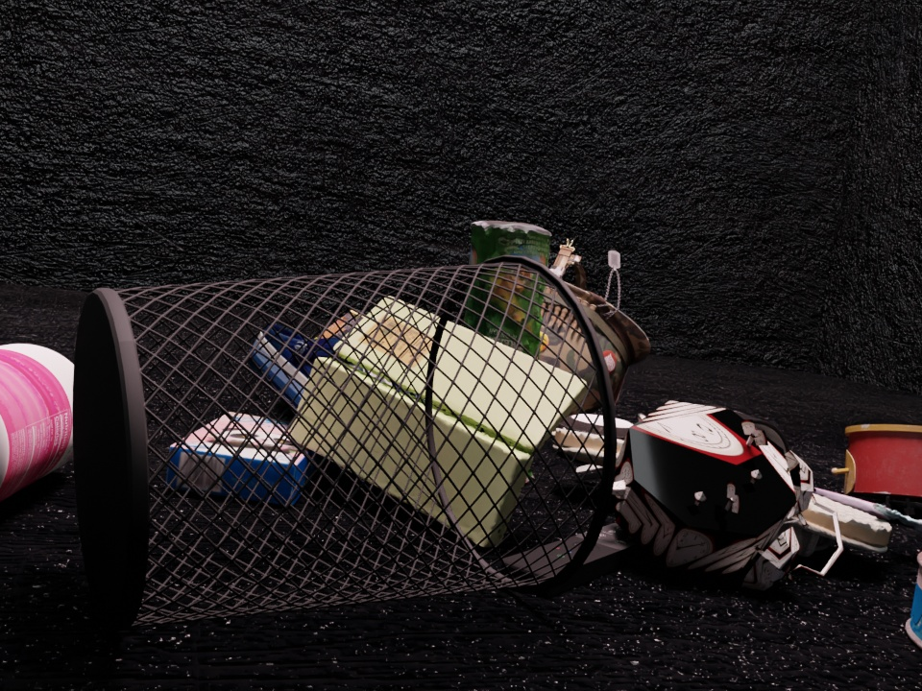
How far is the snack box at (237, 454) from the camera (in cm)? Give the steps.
Edge pixels: (171, 446), (308, 466)
Actual span: about 10.5 cm
Span in the image = sqrt((308 - 171)^2 + (466 - 446)^2) = 138 px
Focal length: about 880 px
Distance = focal length * actual span / span in the image = 880 * 10.5 / 138 = 67.0 cm
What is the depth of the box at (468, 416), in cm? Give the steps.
Edge pixels: (312, 362), (526, 480)
Actual span: about 17.0 cm
Span in the image = sqrt((526 - 312)^2 + (480 - 362)^2) = 244 px
Distance = focal length * actual span / span in the image = 880 * 17.0 / 244 = 61.3 cm
